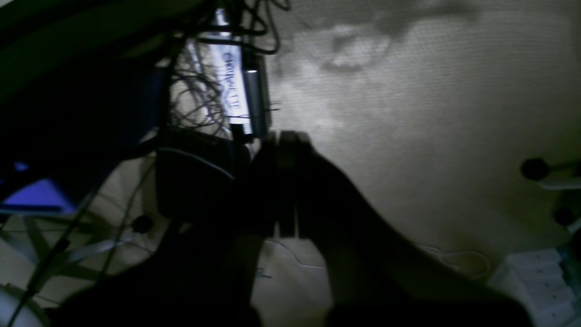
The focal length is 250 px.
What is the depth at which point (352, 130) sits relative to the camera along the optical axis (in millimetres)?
750

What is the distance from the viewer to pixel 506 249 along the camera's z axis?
1.076m

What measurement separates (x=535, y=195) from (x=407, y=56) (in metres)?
0.751

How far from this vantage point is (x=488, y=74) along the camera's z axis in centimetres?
64.7

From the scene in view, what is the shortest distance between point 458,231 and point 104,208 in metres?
1.385

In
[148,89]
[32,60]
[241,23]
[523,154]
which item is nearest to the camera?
[32,60]

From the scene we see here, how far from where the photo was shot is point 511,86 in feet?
2.177

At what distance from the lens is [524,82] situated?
0.656m

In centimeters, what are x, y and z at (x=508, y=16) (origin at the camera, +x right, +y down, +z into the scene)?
(50.1, -34.2, 56.6)

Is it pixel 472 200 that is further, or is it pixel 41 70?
pixel 472 200

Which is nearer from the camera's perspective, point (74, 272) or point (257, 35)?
point (257, 35)

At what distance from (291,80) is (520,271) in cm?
120.7

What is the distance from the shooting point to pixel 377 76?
0.653 m

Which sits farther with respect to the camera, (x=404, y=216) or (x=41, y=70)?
(x=404, y=216)

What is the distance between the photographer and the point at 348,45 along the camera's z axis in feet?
1.994

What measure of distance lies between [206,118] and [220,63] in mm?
154

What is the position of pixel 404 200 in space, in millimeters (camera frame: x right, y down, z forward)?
(417, 137, 920)

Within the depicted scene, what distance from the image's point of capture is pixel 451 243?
3.442 ft

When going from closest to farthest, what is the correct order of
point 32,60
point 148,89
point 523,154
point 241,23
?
point 32,60 < point 148,89 < point 241,23 < point 523,154

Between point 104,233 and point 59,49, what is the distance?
1.135 m

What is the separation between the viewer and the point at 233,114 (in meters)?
0.646

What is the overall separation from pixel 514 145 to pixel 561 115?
0.448ft

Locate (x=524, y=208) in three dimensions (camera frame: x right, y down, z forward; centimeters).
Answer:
(87.9, 16.7, 92.8)
